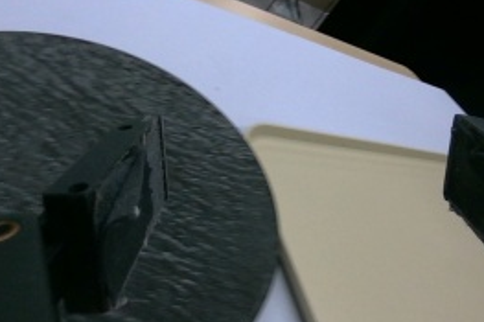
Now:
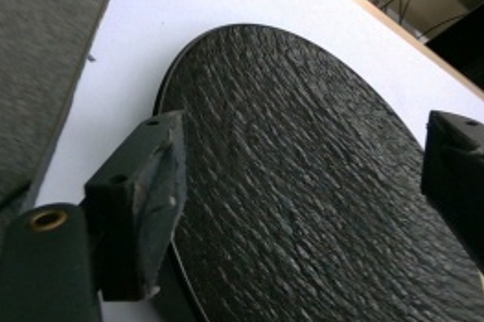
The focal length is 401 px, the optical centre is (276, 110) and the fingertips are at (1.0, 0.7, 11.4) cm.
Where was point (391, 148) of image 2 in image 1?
[181, 116]
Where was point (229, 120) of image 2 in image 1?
out of view
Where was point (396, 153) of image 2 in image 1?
[188, 120]
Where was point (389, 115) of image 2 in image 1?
[177, 86]
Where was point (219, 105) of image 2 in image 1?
out of view
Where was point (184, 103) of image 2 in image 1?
out of view
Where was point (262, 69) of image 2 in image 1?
out of view
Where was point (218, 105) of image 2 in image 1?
out of view
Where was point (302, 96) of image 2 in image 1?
[60, 90]
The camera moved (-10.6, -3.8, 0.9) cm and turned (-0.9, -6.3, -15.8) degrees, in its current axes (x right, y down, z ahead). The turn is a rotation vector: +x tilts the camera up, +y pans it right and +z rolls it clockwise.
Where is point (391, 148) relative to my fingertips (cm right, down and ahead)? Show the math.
In image 1: (181, 116)
Lens distortion: small
With the camera's turn undone = (181, 116) rotated by (0.9, 6.3, 15.8) degrees = (229, 90)
Shift in x = 229 - 391 = -162 px
Pixels from centre = 229 - 276 = -47 px
Depth = (focal length * move right - pixels from centre * move ahead) / shift = (401 * (-10.6) - (-47) * 0.9) / (-162) = (-4250.6 - (-42.3)) / (-162) = -4208.3 / (-162) = 26.0 cm
Right of the camera = (x - centre x) * depth / focal length = (391 - 276) * 26.0 / 401 = 7.5 cm
Down from the camera = (y - centre y) * depth / focal length = (148 - 110) * 26.0 / 401 = 2.5 cm
Offset = (right, down, depth) - fingertips = (7.5, 2.5, 26.0) - (1.0, 0.7, 11.4) = (6.5, 1.8, 14.6) cm
Between the fingers? no
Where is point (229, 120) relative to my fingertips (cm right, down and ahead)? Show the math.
In image 1: out of view, so can't triangulate
Depth by eye ~ 18.1 cm
Right of the camera = (x - centre x) * depth / focal length = (229 - 276) * 18.1 / 401 = -2.1 cm
Down from the camera = (y - centre y) * depth / focal length = (120 - 110) * 18.1 / 401 = 0.5 cm
Offset = (right, down, depth) - fingertips = (-2.1, 0.5, 18.1) - (1.0, 0.7, 11.4) = (-3.1, -0.2, 6.7) cm
Between the fingers? no
